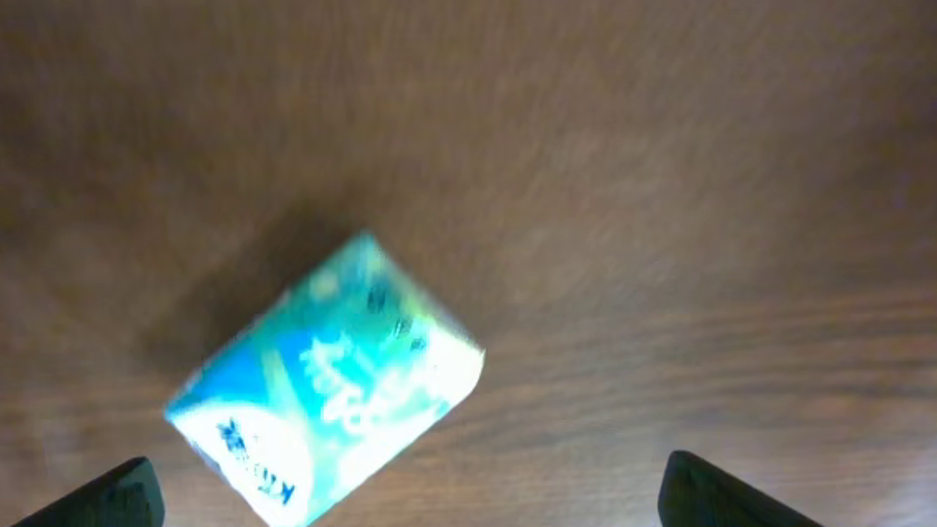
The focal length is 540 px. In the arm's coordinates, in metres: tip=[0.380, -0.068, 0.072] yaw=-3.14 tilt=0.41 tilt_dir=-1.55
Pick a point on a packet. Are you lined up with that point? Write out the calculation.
Packet: at (352, 365)
Spot straight below the gripper: (412, 410)
Gap right in the picture: about -0.016 m
Gap up in the picture: about 0.012 m
Picture right, in the arm's axes = (cos(yaw), sin(yaw)) = (cos(-3.14), sin(-3.14)) = (-1.000, -0.002)
Picture up, in the arm's axes = (-sin(yaw), cos(yaw)) = (0.002, -1.000)
Move = gap right * picture right + gap up * picture up = -0.016 * (-1.000, -0.002) + 0.012 * (0.002, -1.000) = (0.016, -0.012) m
Target = tip + move = (0.380, -0.068) + (0.016, -0.012) = (0.396, -0.080) m
Distance to move = sqrt(0.016^2 + (-0.012)^2) = 0.02000 m
Lined up (within 0.02 m)? 0.02000 >= 0.02, so no
